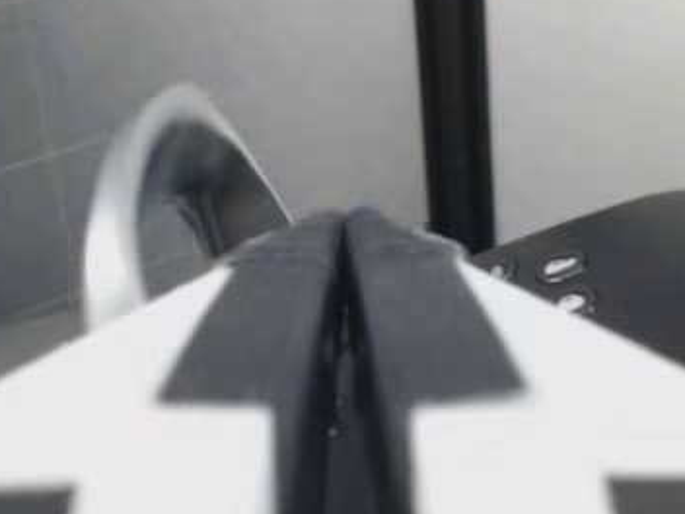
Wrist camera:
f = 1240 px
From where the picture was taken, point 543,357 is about 77 mm away.
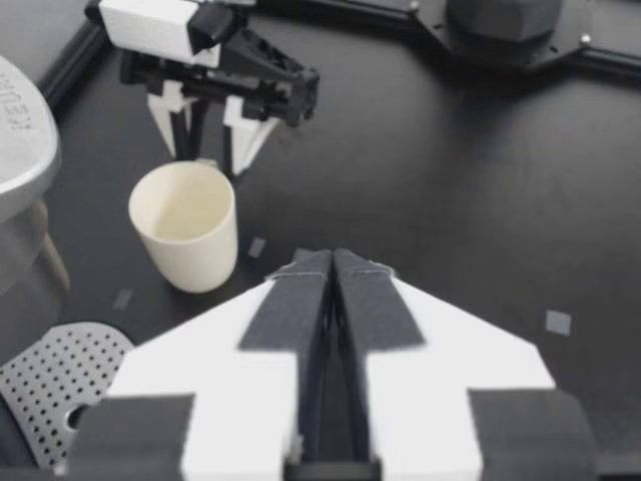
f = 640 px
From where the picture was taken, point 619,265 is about 525 mm away.
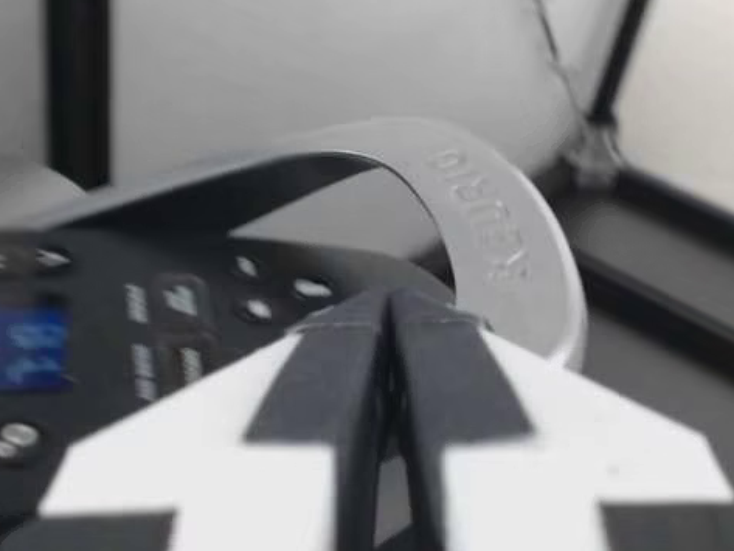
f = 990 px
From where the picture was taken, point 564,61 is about 733 mm away.
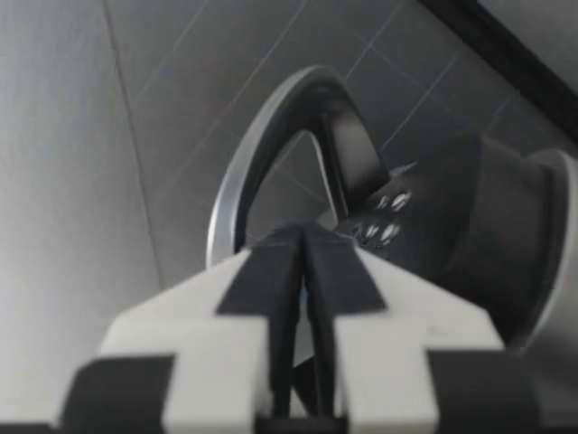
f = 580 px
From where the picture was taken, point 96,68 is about 728 mm away.
